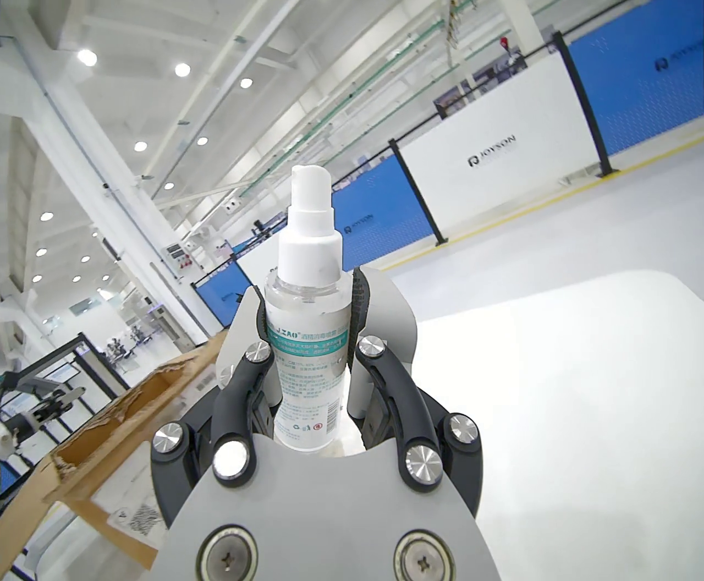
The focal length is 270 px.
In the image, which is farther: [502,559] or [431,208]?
[431,208]

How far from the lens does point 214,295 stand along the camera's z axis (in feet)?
16.641

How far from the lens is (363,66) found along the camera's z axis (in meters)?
4.382

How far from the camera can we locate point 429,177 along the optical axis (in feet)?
8.833

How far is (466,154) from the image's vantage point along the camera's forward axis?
2.472 meters

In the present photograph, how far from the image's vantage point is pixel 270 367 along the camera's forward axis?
0.285 ft

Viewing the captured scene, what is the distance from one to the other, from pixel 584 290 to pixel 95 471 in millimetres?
609

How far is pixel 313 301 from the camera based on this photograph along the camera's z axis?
9.9cm

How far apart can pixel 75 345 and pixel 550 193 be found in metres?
3.588

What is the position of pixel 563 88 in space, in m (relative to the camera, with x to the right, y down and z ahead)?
(1.940, -1.658, 1.969)

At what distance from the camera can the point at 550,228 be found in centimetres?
186.6

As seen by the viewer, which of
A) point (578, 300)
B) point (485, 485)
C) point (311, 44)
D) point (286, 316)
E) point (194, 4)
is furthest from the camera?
point (311, 44)

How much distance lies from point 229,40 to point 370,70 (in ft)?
7.594

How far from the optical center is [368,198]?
3.048 m

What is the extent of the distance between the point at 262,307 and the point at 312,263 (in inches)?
1.22

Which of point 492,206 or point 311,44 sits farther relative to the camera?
point 311,44

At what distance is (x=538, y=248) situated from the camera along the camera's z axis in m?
1.732

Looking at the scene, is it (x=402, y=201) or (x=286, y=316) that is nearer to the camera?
(x=286, y=316)

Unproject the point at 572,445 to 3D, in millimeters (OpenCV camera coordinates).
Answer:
(194, 130, 194)

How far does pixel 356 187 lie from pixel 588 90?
226.7 cm

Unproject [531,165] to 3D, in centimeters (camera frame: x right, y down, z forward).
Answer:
(182.7, -110.9, 230.3)

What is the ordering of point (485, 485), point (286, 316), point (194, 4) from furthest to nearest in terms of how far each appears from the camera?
point (194, 4) > point (485, 485) > point (286, 316)
